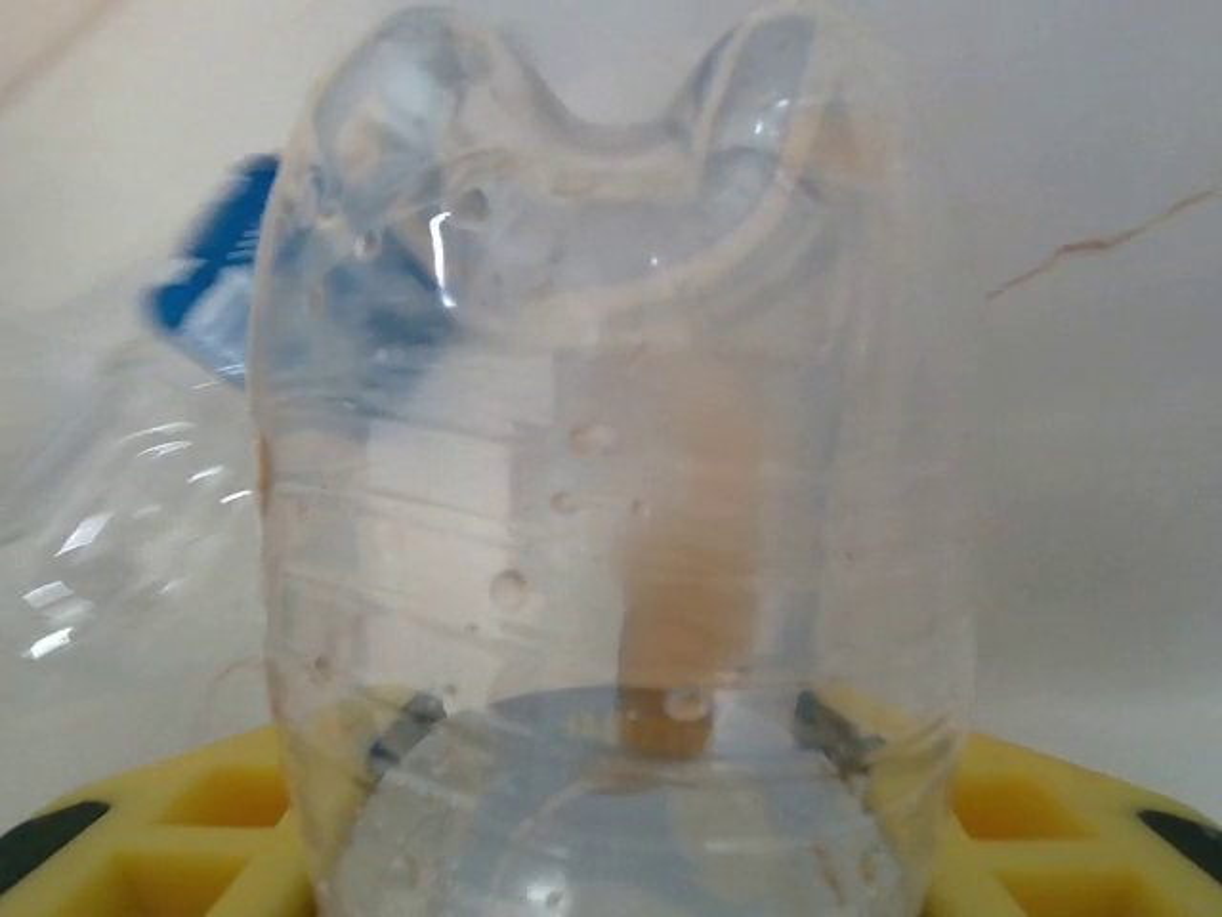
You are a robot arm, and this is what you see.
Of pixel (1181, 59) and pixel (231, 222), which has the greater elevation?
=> Pixel (231, 222)
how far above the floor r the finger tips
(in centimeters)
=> Around 6.6 cm
